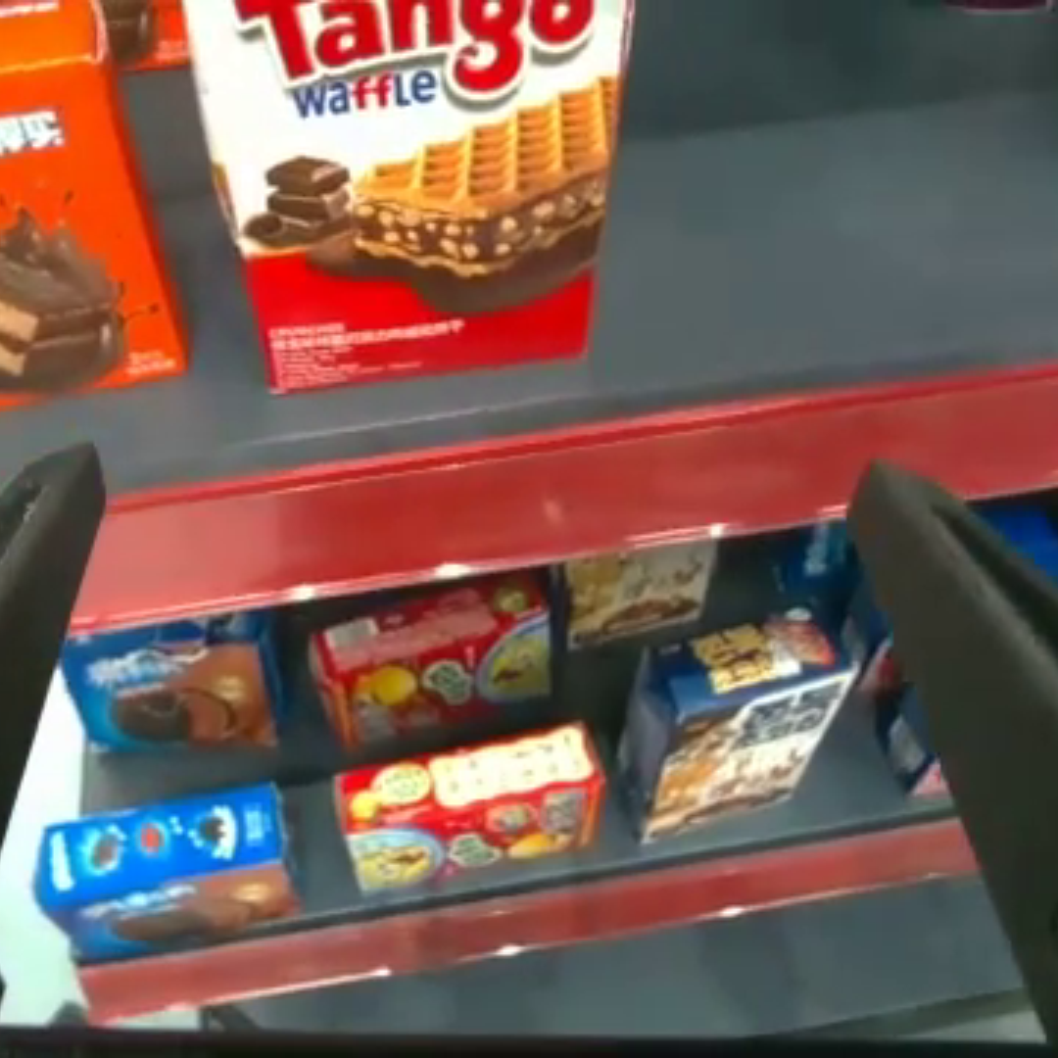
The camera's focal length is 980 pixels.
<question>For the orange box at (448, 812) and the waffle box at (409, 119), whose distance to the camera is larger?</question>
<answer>The orange box is more distant.</answer>
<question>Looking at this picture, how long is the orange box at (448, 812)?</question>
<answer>Probably 14.6cm.</answer>
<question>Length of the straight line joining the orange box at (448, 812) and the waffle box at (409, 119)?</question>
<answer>Best guess: 39.9cm.</answer>
